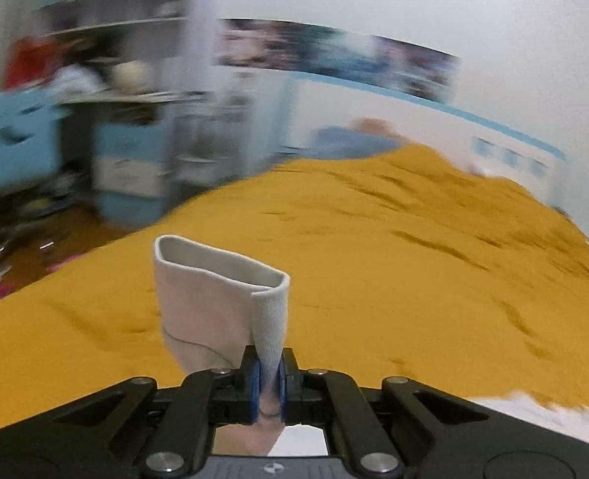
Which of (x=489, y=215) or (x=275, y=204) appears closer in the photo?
(x=275, y=204)

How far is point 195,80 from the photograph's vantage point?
186.1 centimetres

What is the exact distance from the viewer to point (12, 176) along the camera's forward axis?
1.24 meters

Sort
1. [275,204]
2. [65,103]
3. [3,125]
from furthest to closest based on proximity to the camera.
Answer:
1. [65,103]
2. [3,125]
3. [275,204]

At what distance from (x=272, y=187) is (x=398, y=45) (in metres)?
1.24

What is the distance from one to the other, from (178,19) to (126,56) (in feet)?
1.64

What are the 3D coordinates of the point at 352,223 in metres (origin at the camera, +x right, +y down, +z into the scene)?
(0.167, -0.047, 1.031)

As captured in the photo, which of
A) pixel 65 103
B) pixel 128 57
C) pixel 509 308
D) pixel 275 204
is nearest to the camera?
pixel 509 308

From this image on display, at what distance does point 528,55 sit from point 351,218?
1.51 m

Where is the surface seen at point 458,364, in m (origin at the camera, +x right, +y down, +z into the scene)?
(0.272, 0.198, 0.526)

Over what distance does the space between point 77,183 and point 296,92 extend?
4.808 feet

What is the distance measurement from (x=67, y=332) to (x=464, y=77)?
1.98 meters

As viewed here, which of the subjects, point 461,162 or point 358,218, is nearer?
point 358,218

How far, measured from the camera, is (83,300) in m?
0.44

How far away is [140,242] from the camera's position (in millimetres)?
651

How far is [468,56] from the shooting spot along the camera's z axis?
1583 millimetres

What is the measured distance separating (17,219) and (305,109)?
175.9 centimetres

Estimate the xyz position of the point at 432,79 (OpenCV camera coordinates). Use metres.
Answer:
(0.728, -0.844, 1.681)

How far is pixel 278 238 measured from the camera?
2.758ft

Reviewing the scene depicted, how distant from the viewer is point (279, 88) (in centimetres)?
188.7

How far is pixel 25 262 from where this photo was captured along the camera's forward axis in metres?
1.46

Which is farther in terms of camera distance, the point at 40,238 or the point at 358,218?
the point at 40,238

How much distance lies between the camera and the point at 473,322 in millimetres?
652
